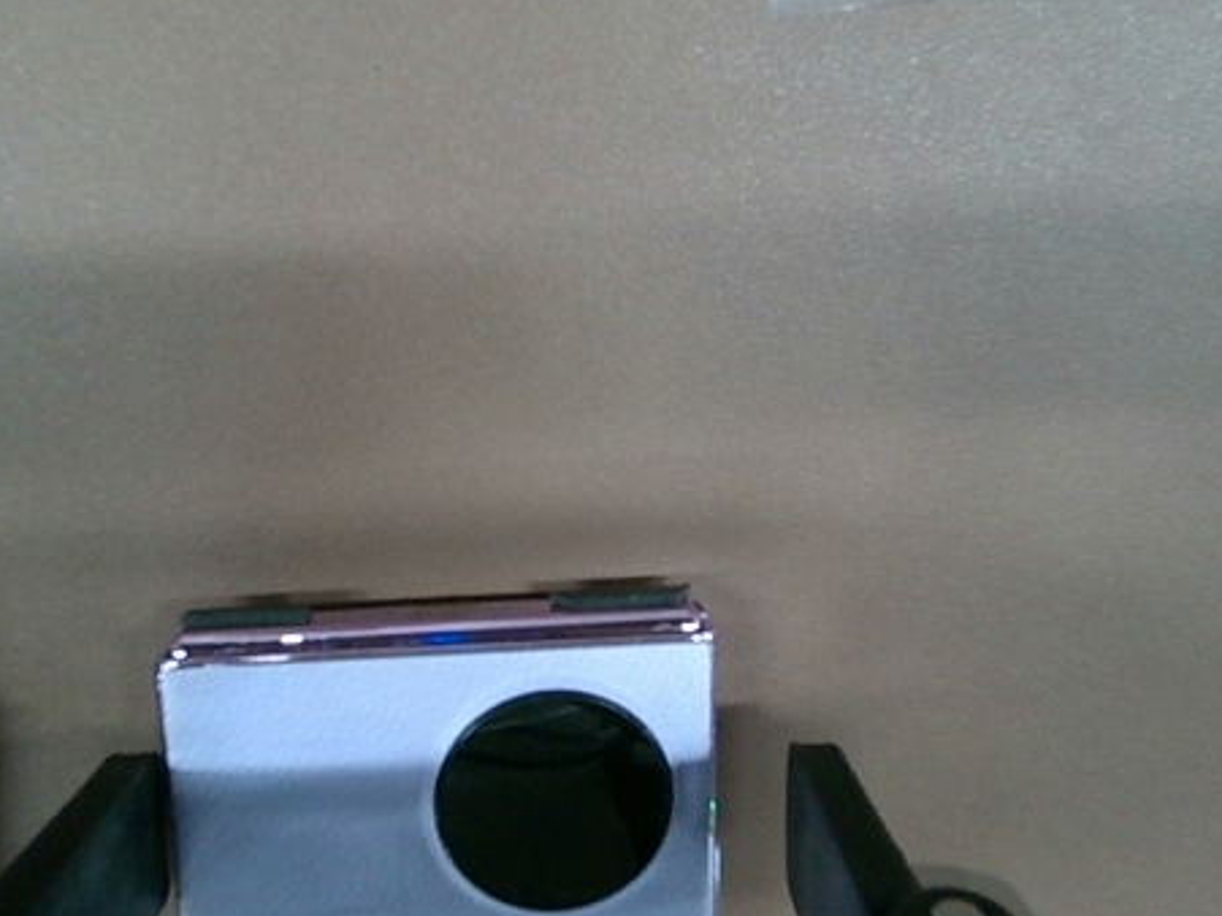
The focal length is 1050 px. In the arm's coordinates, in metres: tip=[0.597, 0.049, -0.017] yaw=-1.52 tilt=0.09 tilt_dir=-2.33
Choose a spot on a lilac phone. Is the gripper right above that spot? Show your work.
Lilac phone: pixel (443, 808)
Going straight down, the gripper lands at: (481, 769)
Error right in the picture ~ -0.005 m
Error up in the picture ~ 0.006 m, ignoring height (the point only appears below the landing spot because of the viewpoint)
Picture right, in the arm's axes = (cos(yaw), sin(yaw)) = (cos(-1.52), sin(-1.52)) = (0.051, -0.999)
Picture up, in the arm's axes = (-sin(yaw), cos(yaw)) = (0.999, 0.051)
Move = error right * picture right + error up * picture up = -0.005 * (0.051, -0.999) + 0.006 * (0.999, 0.051) = (0.006, 0.005) m
Goal = tip + move = (0.597, 0.049) + (0.006, 0.005) = (0.603, 0.054) m
Distance to move = sqrt(0.006**2 + 0.005**2) = 0.008 m
Lined up (within 0.02 m)? 0.008 < 0.02, so yes
